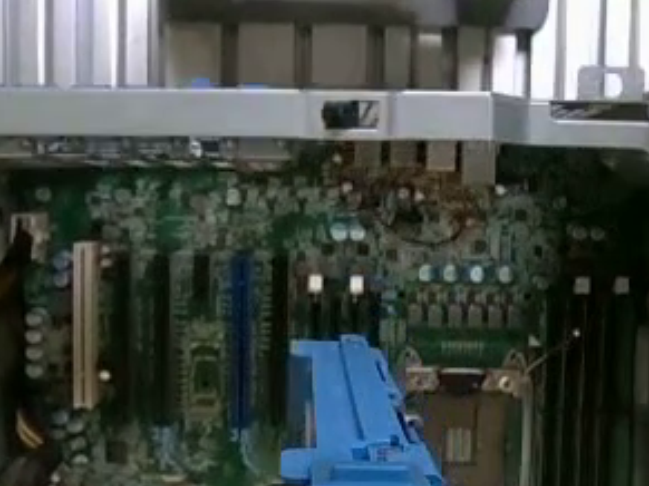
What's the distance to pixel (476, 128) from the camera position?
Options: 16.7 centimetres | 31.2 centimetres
31.2 centimetres
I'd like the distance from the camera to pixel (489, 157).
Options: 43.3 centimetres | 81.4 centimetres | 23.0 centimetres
43.3 centimetres
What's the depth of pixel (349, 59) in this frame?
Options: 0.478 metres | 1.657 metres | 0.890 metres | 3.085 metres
0.478 metres
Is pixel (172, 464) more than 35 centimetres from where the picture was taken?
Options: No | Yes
Yes
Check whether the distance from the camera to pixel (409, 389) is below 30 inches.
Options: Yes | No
Yes
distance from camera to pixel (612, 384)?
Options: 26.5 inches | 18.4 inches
18.4 inches
